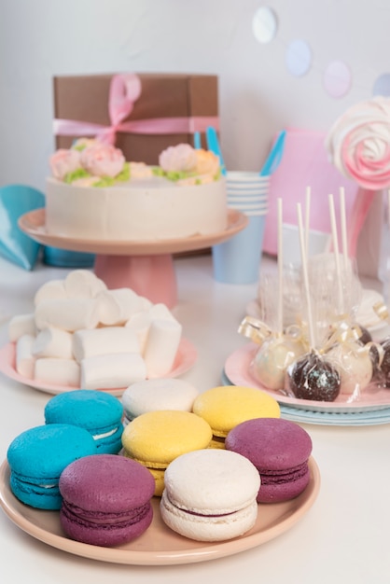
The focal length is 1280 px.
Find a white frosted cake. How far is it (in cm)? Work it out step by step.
Pixel: (133, 195)
Edges: (46, 193), (225, 195)
Span in pixels = sqrt((225 - 46)^2 + (195 - 193)^2) = 179 px
Actual span: about 20.7 cm
Depth = focal length * actual span / span in pixels = 1280 * 20.7 / 179 = 148.0 cm
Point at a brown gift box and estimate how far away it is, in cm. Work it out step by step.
Pixel: (145, 108)
Edges: (55, 108), (217, 108)
Span in pixels = 217 - 55 = 162 px
Actual span: about 22.0 cm
Depth = focal length * actual span / span in pixels = 1280 * 22.0 / 162 = 173.8 cm
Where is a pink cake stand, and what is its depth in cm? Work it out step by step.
Pixel: (134, 256)
Edges: (19, 226), (241, 229)
Span in pixels = sqrt((241 - 19)^2 + (229 - 226)^2) = 222 px
Actual span: about 26.5 cm
Depth = focal length * actual span / span in pixels = 1280 * 26.5 / 222 = 152.8 cm
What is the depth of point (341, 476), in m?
1.109
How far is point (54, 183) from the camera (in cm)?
149.8
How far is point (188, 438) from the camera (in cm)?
104.7
